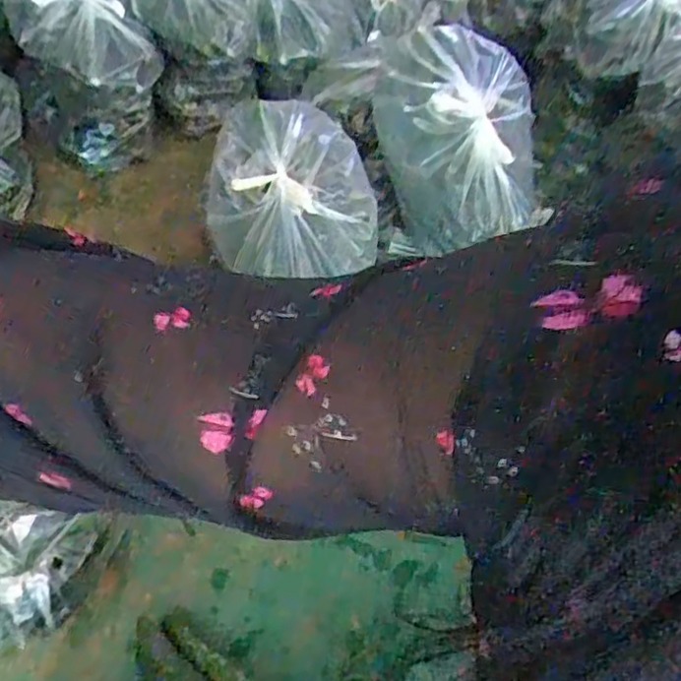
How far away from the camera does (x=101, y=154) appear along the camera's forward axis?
115.4 centimetres

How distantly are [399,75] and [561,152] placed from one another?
27.9 centimetres

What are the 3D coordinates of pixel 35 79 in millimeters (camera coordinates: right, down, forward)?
(-475, -407, 1029)

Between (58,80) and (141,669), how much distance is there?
854 mm

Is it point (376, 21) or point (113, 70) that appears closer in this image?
point (113, 70)

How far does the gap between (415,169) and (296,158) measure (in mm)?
165

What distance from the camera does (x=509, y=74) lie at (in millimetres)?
957

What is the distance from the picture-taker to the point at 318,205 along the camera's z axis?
0.855 metres

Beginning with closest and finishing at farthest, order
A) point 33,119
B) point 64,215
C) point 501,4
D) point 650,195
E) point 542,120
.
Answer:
point 650,195 → point 542,120 → point 33,119 → point 64,215 → point 501,4

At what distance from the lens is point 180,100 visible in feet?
3.755

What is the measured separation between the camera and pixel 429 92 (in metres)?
0.901

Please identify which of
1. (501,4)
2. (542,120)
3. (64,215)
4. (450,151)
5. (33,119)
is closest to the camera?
(450,151)

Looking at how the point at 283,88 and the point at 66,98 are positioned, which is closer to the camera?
the point at 66,98

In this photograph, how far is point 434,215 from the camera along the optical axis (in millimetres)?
925

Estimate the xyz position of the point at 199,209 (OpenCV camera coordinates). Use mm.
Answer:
(-218, -202, 1017)

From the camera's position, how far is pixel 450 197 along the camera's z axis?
90.2 centimetres

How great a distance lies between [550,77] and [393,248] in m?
0.338

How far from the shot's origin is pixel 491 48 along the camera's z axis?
971mm

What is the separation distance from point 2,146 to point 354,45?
26.18 inches

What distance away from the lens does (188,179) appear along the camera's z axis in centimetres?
126.8

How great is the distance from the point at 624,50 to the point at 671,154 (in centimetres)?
24.8

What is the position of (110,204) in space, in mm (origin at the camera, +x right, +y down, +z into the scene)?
(-428, -254, 1228)

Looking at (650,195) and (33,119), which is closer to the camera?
(650,195)
